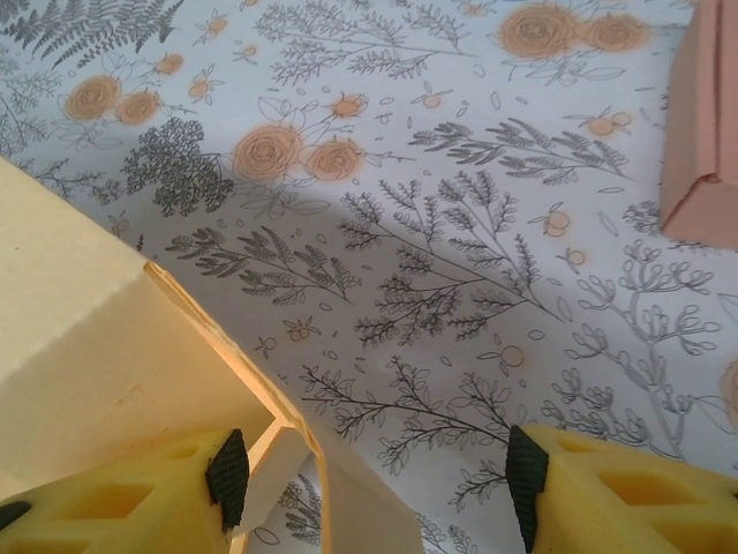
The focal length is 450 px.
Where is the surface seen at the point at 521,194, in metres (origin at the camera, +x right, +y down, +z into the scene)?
(0.073, -0.040, 0.220)

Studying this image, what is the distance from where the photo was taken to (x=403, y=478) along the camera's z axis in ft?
0.582

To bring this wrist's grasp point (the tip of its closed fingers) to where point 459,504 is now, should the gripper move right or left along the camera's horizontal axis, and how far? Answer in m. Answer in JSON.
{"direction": "right", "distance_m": 0.032}

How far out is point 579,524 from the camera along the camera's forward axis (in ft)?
0.212

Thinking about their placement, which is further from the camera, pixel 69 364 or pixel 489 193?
pixel 489 193

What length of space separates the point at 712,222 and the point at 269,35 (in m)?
0.277

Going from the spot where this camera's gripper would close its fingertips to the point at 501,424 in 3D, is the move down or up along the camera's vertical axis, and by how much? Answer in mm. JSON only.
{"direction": "down", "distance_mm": 23}

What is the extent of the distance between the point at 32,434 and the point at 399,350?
142mm

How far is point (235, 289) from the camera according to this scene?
22.5cm

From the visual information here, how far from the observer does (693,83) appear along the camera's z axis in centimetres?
18.7

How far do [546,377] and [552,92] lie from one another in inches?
6.07

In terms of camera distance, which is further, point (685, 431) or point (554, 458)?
point (685, 431)

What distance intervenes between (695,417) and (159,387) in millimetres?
186

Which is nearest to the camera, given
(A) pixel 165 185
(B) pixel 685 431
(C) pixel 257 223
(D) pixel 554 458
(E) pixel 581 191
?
(D) pixel 554 458

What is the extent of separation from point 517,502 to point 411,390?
102mm

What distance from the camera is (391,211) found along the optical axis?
228 millimetres

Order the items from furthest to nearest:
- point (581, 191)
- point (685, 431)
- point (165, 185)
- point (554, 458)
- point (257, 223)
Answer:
1. point (165, 185)
2. point (257, 223)
3. point (581, 191)
4. point (685, 431)
5. point (554, 458)

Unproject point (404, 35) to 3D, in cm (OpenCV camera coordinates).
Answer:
(2.0, -15.0, 27.8)

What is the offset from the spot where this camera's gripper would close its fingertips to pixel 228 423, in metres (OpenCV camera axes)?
(-0.035, -0.001, 0.012)

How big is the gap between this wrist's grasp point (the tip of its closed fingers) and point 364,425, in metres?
0.099

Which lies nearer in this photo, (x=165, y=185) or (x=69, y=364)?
(x=69, y=364)

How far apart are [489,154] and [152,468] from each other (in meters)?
0.209

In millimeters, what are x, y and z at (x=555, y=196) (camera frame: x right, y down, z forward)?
(88, -38, 216)

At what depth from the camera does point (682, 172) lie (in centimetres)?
18.3

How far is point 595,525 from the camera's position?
6.0 cm

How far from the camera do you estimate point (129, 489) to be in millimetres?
69

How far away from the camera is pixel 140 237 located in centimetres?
24.9
